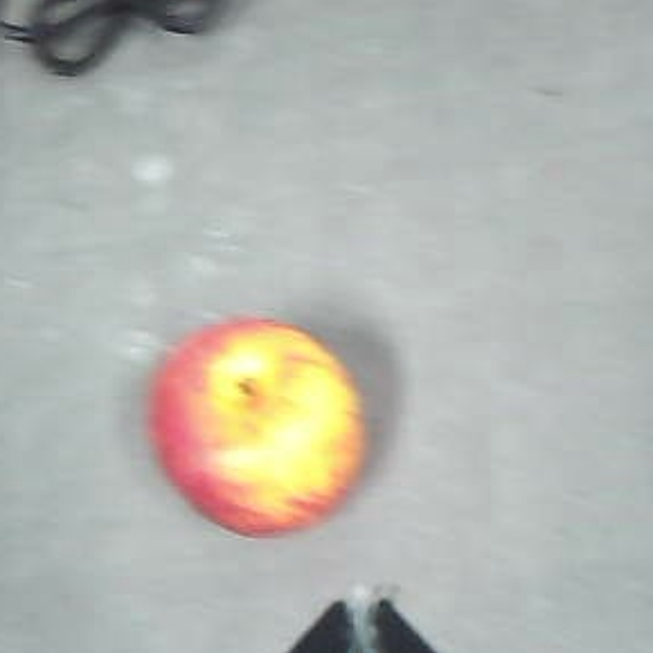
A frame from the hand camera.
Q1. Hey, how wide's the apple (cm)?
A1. 7.4 cm

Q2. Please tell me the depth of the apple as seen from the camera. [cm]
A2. 33.8 cm

